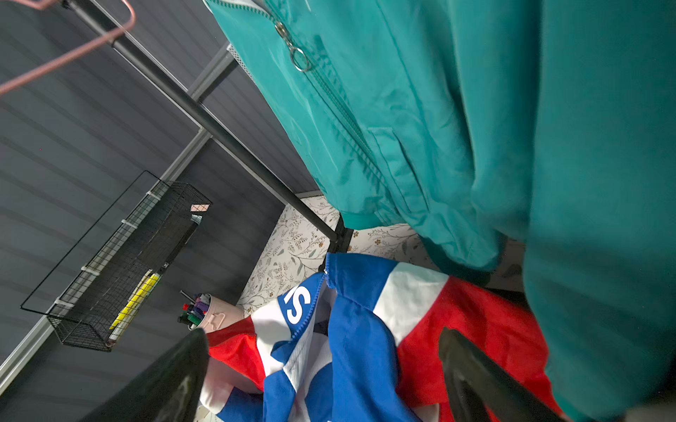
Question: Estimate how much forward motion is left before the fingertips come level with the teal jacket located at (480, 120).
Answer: About 4.3 centimetres.

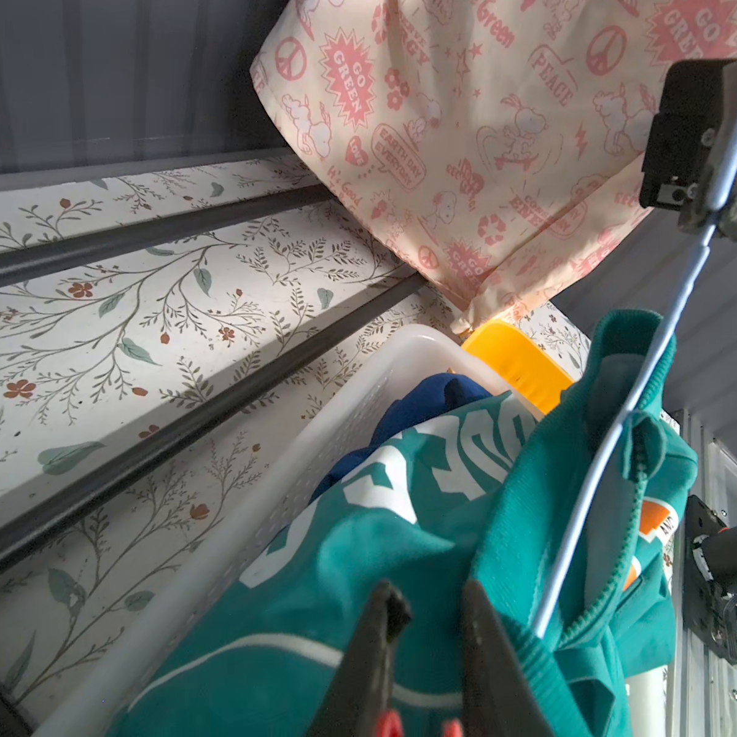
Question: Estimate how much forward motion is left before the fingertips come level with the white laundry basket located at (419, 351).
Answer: About 24.3 centimetres.

